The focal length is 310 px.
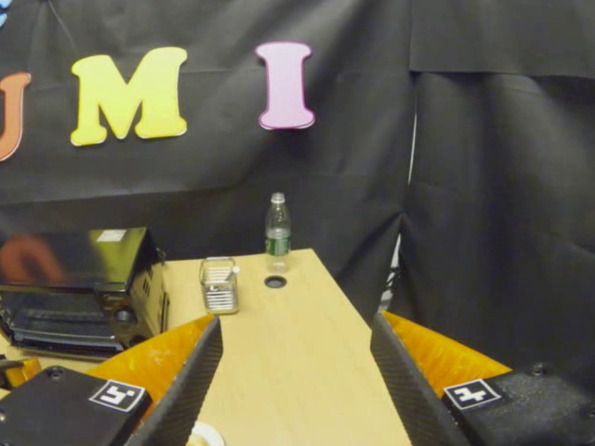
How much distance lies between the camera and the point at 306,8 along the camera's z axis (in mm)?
729

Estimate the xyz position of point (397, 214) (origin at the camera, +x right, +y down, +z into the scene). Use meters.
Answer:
(0.371, -0.034, 1.083)

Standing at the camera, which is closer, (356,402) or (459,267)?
(356,402)

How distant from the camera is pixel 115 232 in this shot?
1.658ft

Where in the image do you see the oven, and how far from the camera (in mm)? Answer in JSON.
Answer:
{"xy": [64, 287], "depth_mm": 334}

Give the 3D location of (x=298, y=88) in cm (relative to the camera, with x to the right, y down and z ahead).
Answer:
(0.4, -44.3, 80.8)

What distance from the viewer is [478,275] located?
79.4cm

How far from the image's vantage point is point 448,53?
29.17 inches

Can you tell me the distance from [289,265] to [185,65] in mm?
684

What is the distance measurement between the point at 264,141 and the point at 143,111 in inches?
14.47

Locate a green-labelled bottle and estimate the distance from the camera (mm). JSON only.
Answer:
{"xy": [277, 227], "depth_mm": 721}

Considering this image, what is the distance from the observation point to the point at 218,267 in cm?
63.4

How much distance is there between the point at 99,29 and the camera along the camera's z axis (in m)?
0.562

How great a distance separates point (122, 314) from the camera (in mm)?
373

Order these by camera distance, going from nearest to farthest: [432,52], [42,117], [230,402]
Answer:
[230,402] < [42,117] < [432,52]

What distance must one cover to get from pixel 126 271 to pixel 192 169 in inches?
19.25

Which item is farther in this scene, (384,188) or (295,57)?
(384,188)

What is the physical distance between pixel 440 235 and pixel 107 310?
3.083 ft

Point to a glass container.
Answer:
[218, 283]

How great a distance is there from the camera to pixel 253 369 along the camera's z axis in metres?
0.448
